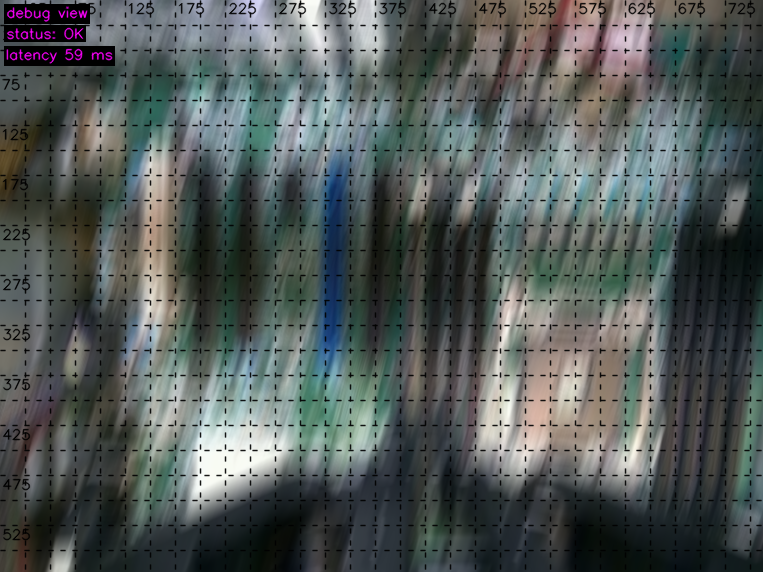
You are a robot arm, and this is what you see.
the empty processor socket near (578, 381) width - 4.7 centimetres.
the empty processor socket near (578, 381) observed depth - 22.2 centimetres.
